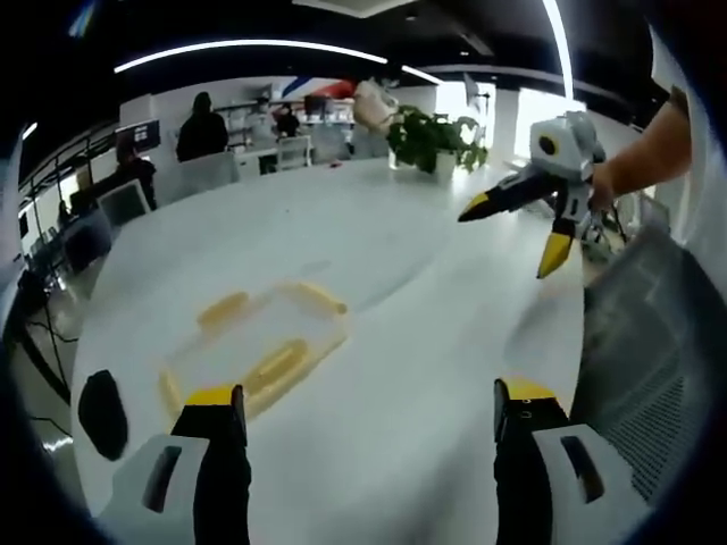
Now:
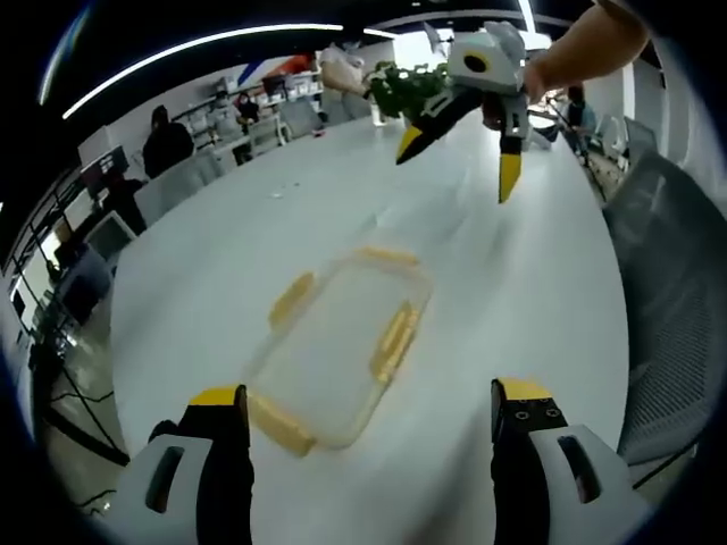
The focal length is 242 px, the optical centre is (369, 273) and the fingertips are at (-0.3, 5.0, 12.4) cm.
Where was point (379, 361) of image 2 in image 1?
[257, 383]
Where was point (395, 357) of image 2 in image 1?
[276, 384]
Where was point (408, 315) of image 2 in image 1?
[300, 351]
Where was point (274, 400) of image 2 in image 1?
[181, 387]
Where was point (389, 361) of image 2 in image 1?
[266, 386]
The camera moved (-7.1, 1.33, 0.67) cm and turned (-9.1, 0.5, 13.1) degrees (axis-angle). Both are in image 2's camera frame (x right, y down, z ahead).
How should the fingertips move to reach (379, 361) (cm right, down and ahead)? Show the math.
Same point in image 1: (257, 383)
Lens distortion: too large to triangulate
Depth by eye ~ 14.7 cm
Right of the camera ~ 0.7 cm
Down from the camera ~ 5.6 cm
Offset = (right, down, depth) - fingertips = (0.7, 5.6, 14.7) - (-0.3, 5.0, 12.4) = (1.0, 0.6, 2.3) cm
Is that point where the fingertips would close? no
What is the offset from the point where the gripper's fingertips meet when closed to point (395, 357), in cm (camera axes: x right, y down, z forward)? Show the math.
Same point in image 1: (276, 384)
Lens distortion: too large to triangulate
Depth by eye ~ 15.9 cm
Right of the camera ~ 1.8 cm
Down from the camera ~ 5.7 cm
Offset = (right, down, depth) - fingertips = (1.8, 5.7, 15.9) - (-0.3, 5.0, 12.4) = (2.1, 0.7, 3.5) cm
Is that point where the fingertips would close? no
